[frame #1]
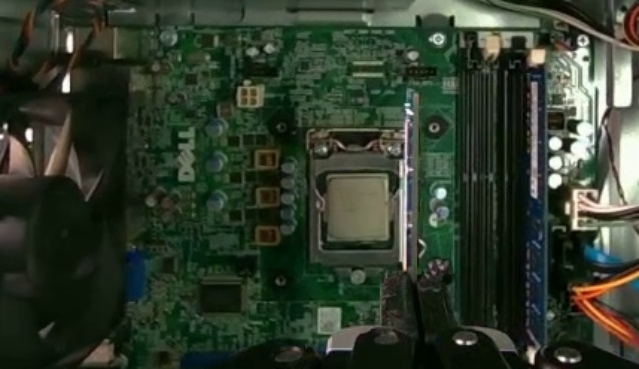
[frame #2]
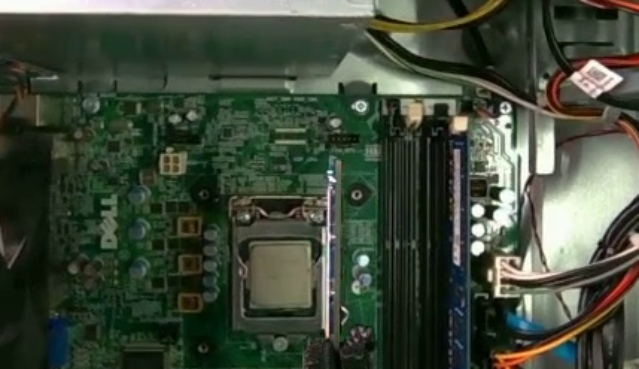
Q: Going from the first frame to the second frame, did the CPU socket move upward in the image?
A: no
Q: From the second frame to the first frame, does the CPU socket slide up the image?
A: yes
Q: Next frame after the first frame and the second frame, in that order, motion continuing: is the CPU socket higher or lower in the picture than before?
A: lower
